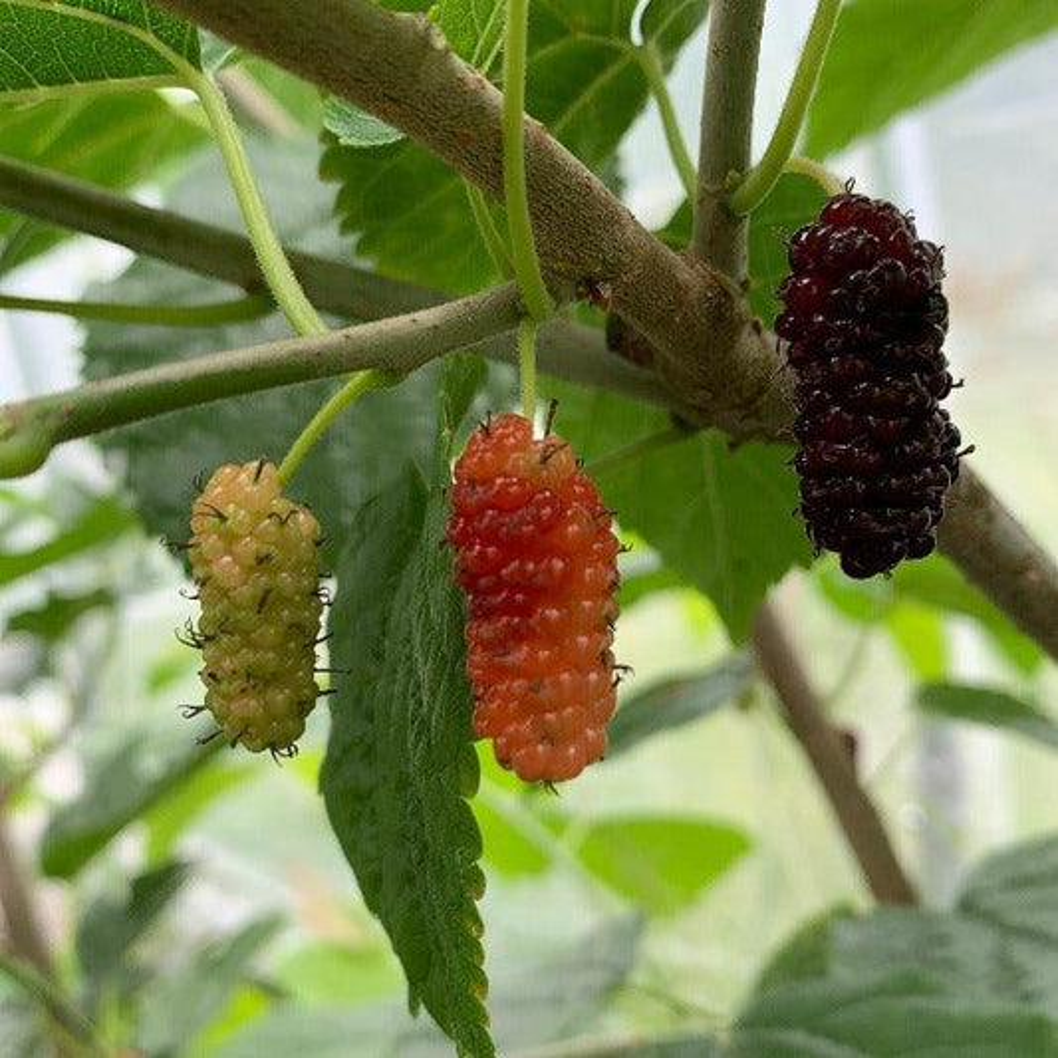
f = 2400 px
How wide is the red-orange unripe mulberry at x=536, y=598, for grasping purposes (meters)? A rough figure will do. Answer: approx. 0.01 m
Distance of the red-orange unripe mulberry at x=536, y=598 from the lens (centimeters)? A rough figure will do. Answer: approx. 18 cm
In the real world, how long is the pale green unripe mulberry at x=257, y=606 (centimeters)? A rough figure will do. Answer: approx. 2 cm
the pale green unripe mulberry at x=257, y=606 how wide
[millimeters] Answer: approx. 9 mm
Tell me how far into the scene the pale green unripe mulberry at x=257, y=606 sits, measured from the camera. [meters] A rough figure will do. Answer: approx. 0.18 m
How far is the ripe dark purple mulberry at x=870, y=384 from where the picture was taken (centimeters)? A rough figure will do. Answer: approx. 18 cm
